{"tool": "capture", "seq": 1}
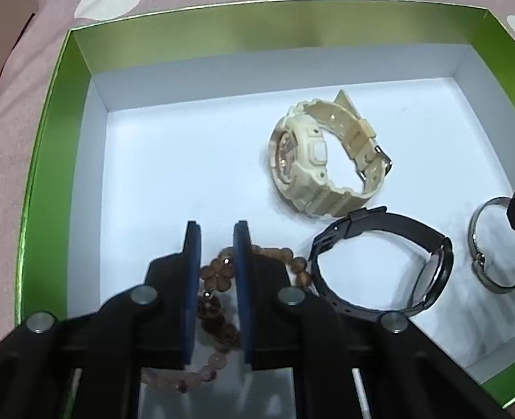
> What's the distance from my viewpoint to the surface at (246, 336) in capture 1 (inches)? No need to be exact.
About 3 inches.
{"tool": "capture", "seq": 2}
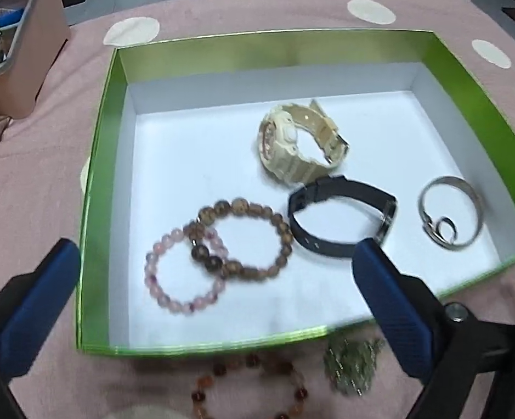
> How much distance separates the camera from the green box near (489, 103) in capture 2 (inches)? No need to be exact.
About 8 inches.
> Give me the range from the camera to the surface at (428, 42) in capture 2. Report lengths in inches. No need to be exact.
About 10 inches.
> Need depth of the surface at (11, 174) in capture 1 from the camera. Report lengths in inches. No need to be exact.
About 7 inches.
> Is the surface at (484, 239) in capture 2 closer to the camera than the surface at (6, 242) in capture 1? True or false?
False.
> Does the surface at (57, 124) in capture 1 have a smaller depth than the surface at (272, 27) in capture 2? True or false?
True.
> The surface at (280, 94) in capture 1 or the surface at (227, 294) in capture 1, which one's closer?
The surface at (227, 294) in capture 1.
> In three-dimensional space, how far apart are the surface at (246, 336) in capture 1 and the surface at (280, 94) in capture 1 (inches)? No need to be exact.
About 7 inches.
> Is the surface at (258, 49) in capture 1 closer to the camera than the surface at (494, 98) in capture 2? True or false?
True.
